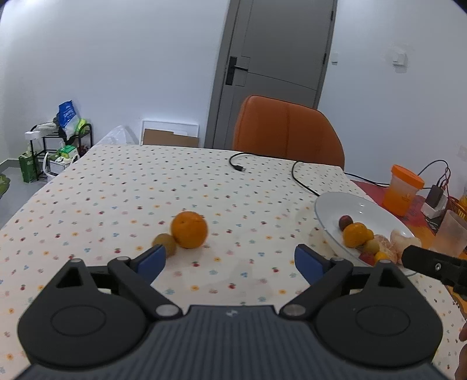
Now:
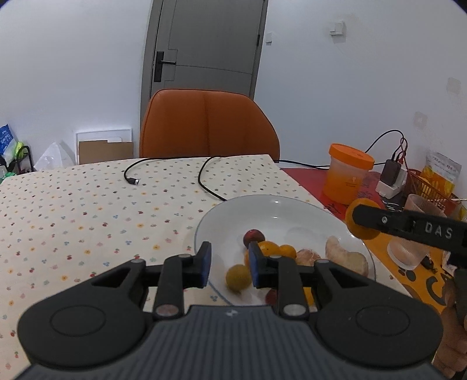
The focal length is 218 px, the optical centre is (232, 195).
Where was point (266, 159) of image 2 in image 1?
[338, 170]
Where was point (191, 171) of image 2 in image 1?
[283, 169]
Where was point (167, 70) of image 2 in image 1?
[239, 76]
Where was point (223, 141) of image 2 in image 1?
[298, 150]
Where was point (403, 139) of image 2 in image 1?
[447, 168]
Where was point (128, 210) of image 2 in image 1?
[244, 190]
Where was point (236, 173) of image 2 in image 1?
[319, 177]
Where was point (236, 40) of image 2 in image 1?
[304, 56]
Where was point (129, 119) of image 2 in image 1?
[197, 116]
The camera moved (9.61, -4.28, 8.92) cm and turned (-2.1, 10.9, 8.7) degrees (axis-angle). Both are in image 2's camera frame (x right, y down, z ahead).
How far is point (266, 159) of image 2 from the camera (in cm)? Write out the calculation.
Same point in image 1: (338, 170)
Lens distortion: too large to triangulate
Depth ≈ 54.1 cm
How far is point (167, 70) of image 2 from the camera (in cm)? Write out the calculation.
Same point in image 1: (239, 76)
Lens distortion: too large to triangulate
Depth ≈ 130.9 cm
